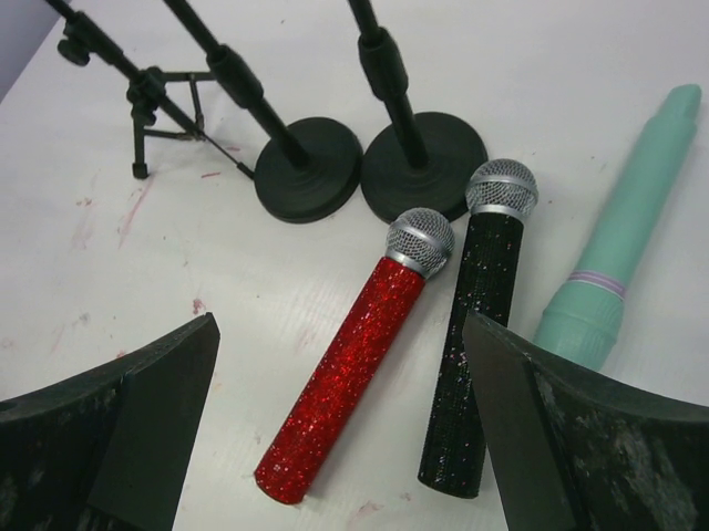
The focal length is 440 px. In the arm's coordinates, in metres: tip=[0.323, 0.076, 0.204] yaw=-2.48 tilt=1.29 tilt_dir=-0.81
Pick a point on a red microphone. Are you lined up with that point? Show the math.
Red microphone: at (419, 238)
Going straight down, the gripper lands at: (431, 391)
Error right in the picture ≈ 0.007 m, after correcting for the viewing angle (in raw pixels, the point is left of the landing spot)
Error up in the picture ≈ 0.097 m
Picture right, in the arm's axes = (cos(yaw), sin(yaw)) = (cos(-2.48), sin(-2.48)) = (-0.789, -0.614)
Picture up, in the arm's axes = (-sin(yaw), cos(yaw)) = (0.614, -0.789)
Move = error right × picture right + error up × picture up = 0.007 × (-0.789, -0.614) + 0.097 × (0.614, -0.789) = (0.054, -0.081) m
Target = tip + move = (0.323, 0.076) + (0.054, -0.081) = (0.377, -0.005) m
Distance to move = √(0.054² + (-0.081)²) = 0.097 m
Lined up (within 0.02 m)? 0.097 ≥ 0.02, so no
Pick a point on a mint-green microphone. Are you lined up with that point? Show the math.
Mint-green microphone: at (582, 318)
Going straight down, the gripper lands at: (431, 391)
Error right in the picture ≈ 0.101 m
Error up in the picture ≈ 0.032 m
Picture right, in the arm's axes = (cos(yaw), sin(yaw)) = (cos(-2.48), sin(-2.48)) = (-0.789, -0.614)
Picture up, in the arm's axes = (-sin(yaw), cos(yaw)) = (0.614, -0.789)
Move = error right × picture right + error up × picture up = 0.101 × (-0.789, -0.614) + 0.032 × (0.614, -0.789) = (-0.060, -0.087) m
Target = tip + move = (0.323, 0.076) + (-0.060, -0.087) = (0.263, -0.011) m
Distance to move = √((-0.060)² + (-0.087)²) = 0.106 m
Lined up (within 0.02 m)? 0.106 ≥ 0.02, so no
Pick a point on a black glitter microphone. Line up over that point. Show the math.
Black glitter microphone: at (501, 194)
Going straight down, the gripper lands at: (431, 391)
Error right in the picture ≈ 0.066 m
Error up in the picture ≈ 0.122 m
Picture right, in the arm's axes = (cos(yaw), sin(yaw)) = (cos(-2.48), sin(-2.48)) = (-0.789, -0.614)
Picture up, in the arm's axes = (-sin(yaw), cos(yaw)) = (0.614, -0.789)
Move = error right × picture right + error up × picture up = 0.066 × (-0.789, -0.614) + 0.122 × (0.614, -0.789) = (0.023, -0.137) m
Target = tip + move = (0.323, 0.076) + (0.023, -0.137) = (0.346, -0.061) m
Distance to move = √(0.023² + (-0.137)²) = 0.139 m
Lined up to begin with (within 0.02 m)? 0.139 ≥ 0.02, so no
